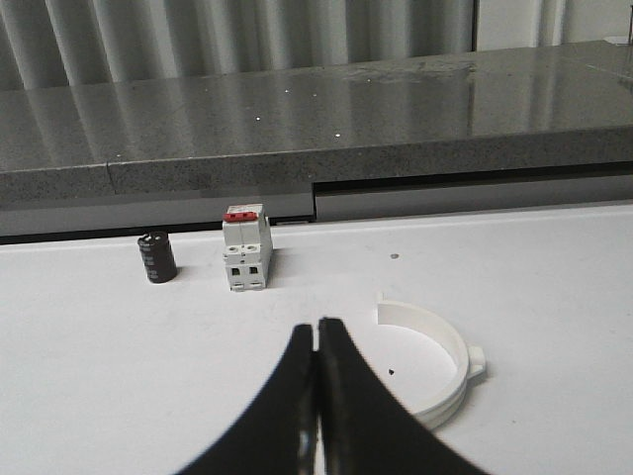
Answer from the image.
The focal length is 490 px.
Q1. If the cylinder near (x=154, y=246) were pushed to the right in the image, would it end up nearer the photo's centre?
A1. yes

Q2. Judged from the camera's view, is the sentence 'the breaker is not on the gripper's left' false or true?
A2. false

